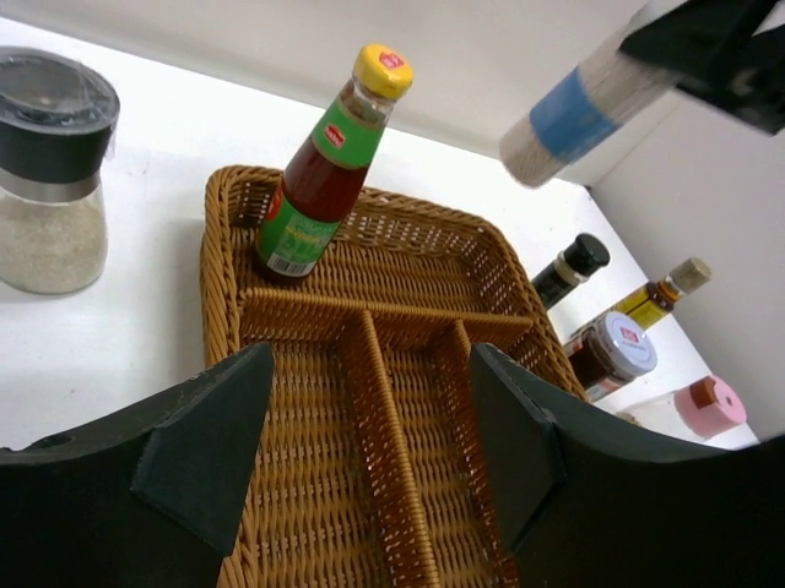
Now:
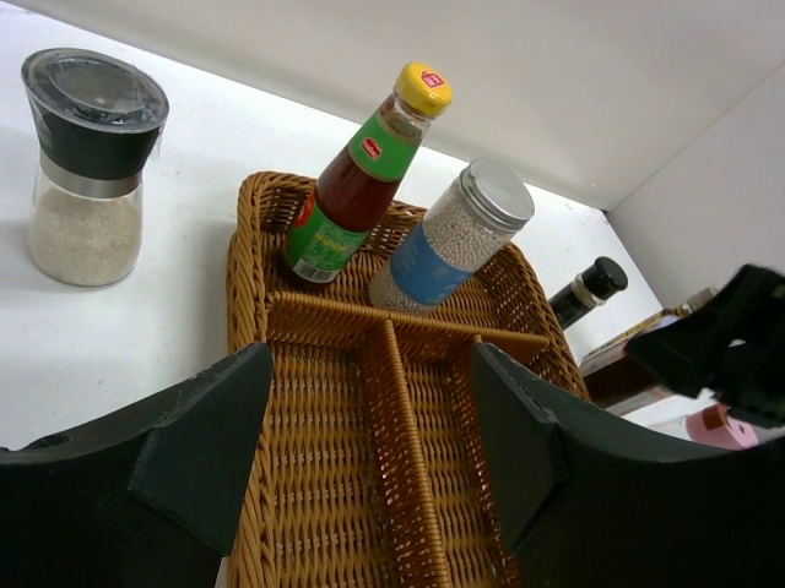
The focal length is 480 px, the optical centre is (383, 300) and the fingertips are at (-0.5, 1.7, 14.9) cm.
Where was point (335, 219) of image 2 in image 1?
[304, 211]
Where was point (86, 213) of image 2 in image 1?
[45, 219]
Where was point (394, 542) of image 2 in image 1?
[382, 532]
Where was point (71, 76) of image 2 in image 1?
[11, 77]
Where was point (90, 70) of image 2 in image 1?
[31, 69]
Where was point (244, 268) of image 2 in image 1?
[214, 267]
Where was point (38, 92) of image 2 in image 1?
out of view
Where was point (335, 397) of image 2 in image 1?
[317, 391]
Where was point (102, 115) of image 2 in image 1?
[47, 116]
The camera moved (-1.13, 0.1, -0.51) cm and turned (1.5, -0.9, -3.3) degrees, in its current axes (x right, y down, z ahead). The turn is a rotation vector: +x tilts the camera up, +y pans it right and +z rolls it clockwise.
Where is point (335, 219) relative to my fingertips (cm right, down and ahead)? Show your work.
In image 1: (304, 211)
Lens distortion: small
Corrected for the turn = (304, 211) rotated by (-1.5, 0.9, 3.3) degrees = (317, 220)
Disparity in x = 317 - 335 = -18 px
Pixels from centre = 317 - 383 = -66 px
Depth = (focal length * move right - pixels from centre * move ahead) / disparity = (480 * (-1.13) - (-66) * (-0.51)) / (-18) = (-542.4 - 33.66) / (-18) = -576.06 / (-18) = 32.0 cm
Right of the camera = (x - centre x) * depth / focal length = (335 - 383) * 32.0 / 480 = -3.2 cm
Down from the camera = (y - centre y) * depth / focal length = (219 - 300) * 32.0 / 480 = -5.4 cm
Offset = (right, down, depth) - fingertips = (-3.2, -5.4, 32.0) - (-0.5, 1.7, 14.9) = (-2.7, -7.1, 17.1) cm
Would the fingertips close on that exact spot? no
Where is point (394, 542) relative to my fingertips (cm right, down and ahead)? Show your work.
In image 1: (382, 532)
Lens distortion: small
Corrected for the turn = (382, 532) rotated by (-1.5, 0.9, 3.3) degrees = (376, 547)
Disparity in x = 376 - 394 = -18 px
Pixels from centre = 376 - 383 = -7 px
Depth = (focal length * move right - pixels from centre * move ahead) / disparity = (480 * (-1.13) - (-7) * (-0.51)) / (-18) = (-542.4 - 3.57) / (-18) = -545.97 / (-18) = 30.3 cm
Right of the camera = (x - centre x) * depth / focal length = (394 - 383) * 30.3 / 480 = 0.7 cm
Down from the camera = (y - centre y) * depth / focal length = (542 - 300) * 30.3 / 480 = 15.3 cm
Offset = (right, down, depth) - fingertips = (0.7, 15.3, 30.3) - (-0.5, 1.7, 14.9) = (1.2, 13.6, 15.4) cm
Would the fingertips close on that exact spot? no
